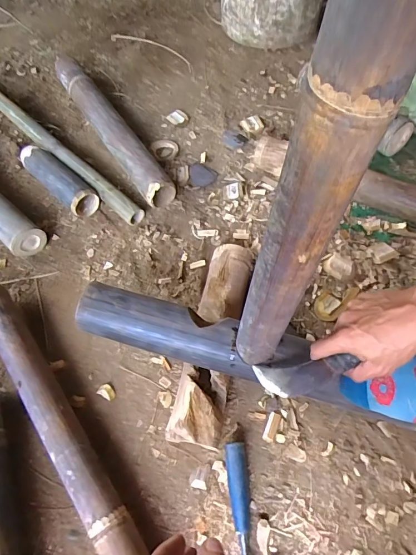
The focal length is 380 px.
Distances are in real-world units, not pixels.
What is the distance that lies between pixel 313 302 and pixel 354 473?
0.839 feet

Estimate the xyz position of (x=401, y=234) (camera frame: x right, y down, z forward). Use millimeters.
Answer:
(351, -77, 696)

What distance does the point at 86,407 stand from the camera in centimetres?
56.6

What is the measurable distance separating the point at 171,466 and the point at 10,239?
0.473m

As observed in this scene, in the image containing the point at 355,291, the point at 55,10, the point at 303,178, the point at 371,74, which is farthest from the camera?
the point at 55,10

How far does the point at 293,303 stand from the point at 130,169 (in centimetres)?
51.3

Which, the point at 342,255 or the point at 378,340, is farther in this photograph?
the point at 342,255

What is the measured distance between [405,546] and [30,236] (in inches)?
28.84

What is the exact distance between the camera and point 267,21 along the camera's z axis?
3.063ft

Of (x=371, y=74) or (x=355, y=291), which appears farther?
(x=355, y=291)

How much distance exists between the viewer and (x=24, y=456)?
53.1 centimetres

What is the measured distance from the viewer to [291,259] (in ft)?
1.015

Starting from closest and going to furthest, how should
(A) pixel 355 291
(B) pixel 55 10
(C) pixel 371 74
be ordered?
(C) pixel 371 74 < (A) pixel 355 291 < (B) pixel 55 10

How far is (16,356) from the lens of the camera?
0.554 m

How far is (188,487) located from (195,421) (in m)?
0.087

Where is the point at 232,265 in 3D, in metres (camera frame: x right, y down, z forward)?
(0.040, -0.020, 0.631)

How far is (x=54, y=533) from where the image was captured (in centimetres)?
48.6

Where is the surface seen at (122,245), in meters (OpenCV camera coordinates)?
(-0.162, -0.060, 0.726)

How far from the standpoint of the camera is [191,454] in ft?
1.729

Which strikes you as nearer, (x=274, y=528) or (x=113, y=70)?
(x=274, y=528)

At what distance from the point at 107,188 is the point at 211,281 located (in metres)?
0.294

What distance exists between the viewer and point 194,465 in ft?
1.707

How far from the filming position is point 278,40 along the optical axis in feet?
3.200
